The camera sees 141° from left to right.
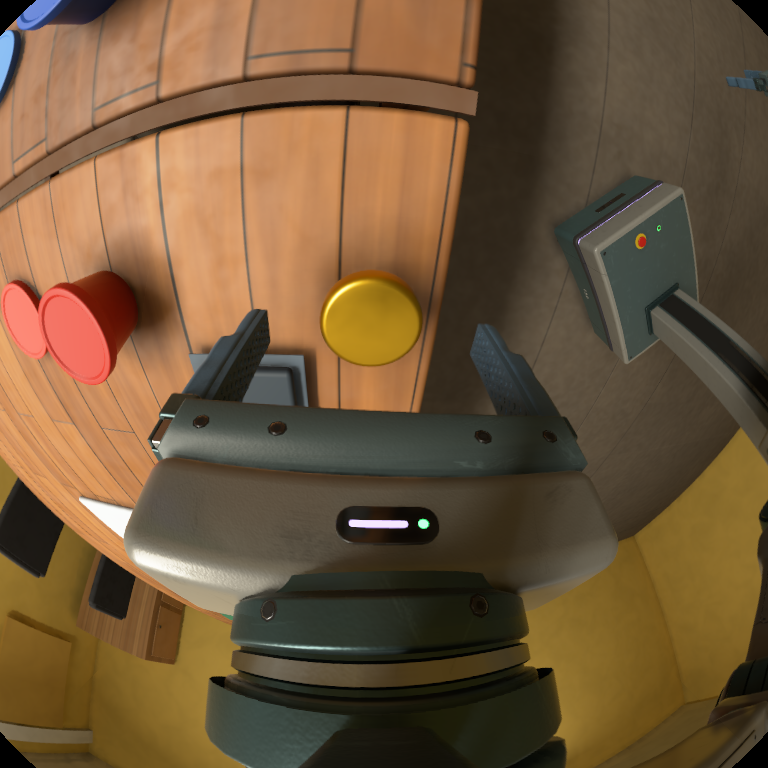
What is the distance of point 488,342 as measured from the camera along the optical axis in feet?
0.478

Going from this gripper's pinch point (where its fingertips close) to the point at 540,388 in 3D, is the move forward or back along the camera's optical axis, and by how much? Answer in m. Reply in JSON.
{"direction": "back", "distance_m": 0.045}

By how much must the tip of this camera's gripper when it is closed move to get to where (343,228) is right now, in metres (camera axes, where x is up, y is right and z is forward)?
(0.064, -0.018, 0.007)

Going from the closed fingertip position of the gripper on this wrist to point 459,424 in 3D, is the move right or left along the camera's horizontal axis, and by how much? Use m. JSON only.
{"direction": "right", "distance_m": 0.025}

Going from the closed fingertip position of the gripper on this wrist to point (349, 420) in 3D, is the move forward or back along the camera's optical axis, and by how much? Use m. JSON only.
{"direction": "back", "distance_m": 0.086}

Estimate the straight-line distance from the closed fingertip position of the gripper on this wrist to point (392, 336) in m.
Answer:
0.012

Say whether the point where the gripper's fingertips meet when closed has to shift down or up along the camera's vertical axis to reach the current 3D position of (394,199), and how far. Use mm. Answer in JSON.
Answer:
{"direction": "up", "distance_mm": 78}

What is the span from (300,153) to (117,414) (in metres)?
0.314

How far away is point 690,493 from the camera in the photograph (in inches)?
104.25

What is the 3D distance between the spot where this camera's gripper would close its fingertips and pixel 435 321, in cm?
6.8

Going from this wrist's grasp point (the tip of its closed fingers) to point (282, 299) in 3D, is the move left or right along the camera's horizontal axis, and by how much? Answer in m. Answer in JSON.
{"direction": "left", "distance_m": 0.061}

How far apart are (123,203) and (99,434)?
0.292 m

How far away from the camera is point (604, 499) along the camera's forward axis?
88.12 inches

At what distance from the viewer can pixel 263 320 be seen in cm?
14.5

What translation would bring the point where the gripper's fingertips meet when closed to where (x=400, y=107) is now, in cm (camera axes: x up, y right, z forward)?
(19.9, 1.9, 2.4)

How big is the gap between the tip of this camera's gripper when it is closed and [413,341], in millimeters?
24

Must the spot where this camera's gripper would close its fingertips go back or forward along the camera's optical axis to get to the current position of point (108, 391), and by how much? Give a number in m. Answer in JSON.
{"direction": "forward", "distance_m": 0.070}

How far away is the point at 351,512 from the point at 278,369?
0.173 meters

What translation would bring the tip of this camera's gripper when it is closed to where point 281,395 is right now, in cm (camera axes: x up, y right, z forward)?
(-3.6, -6.9, 5.8)

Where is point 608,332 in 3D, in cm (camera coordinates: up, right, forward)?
(18.5, 80.9, 91.3)
